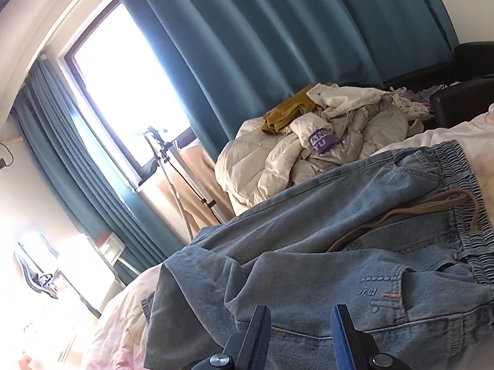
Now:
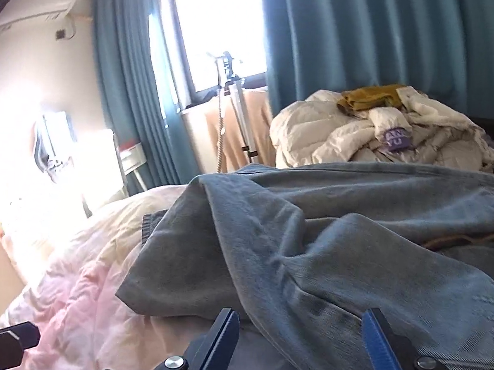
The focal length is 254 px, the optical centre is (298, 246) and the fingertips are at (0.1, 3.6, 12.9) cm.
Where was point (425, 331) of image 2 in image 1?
[324, 319]
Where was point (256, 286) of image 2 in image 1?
[216, 327]
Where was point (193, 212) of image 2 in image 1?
[170, 290]
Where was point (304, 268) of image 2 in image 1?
[235, 306]
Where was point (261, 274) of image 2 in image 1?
[220, 318]
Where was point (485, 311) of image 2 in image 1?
[367, 289]
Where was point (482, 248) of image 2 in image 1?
[382, 228]
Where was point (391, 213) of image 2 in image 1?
[308, 228]
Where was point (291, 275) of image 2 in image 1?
[232, 313]
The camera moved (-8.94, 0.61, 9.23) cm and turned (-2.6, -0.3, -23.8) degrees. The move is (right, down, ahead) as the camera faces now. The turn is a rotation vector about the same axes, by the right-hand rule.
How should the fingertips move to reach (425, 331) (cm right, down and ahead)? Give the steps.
Same point in image 1: (324, 319)
Lens distortion: too large to triangulate
Depth ~ 15.4 cm
Right of the camera ~ 8.8 cm
Down from the camera ~ 5.9 cm
From the fingertips = (right, down, depth) - fingertips = (8.8, 5.9, 15.4) - (0.1, 3.6, 12.9) = (8.7, 2.3, 2.5) cm
Between the fingers? no
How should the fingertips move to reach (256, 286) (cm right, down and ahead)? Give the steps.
Same point in image 1: (216, 327)
Lens distortion: too large to triangulate
Depth ~ 18.7 cm
Right of the camera = (x - centre x) * depth / focal length = (256 - 298) * 18.7 / 254 = -3.1 cm
Down from the camera = (y - centre y) * depth / focal length = (286 - 246) * 18.7 / 254 = 2.9 cm
From the fingertips = (right, down, depth) - fingertips = (-3.1, 2.9, 18.7) - (0.1, 3.6, 12.9) = (-3.2, -0.7, 5.8) cm
Between the fingers? no
